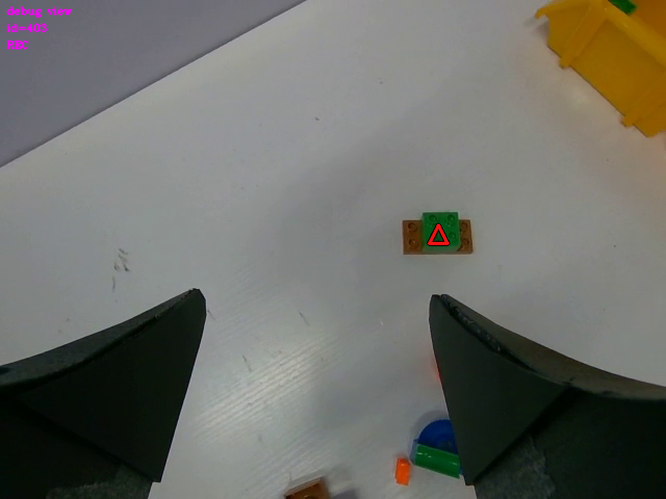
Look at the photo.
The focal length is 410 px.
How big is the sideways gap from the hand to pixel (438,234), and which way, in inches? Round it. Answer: Around 4in right.
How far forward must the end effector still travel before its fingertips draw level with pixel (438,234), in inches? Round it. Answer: Something like 6in.
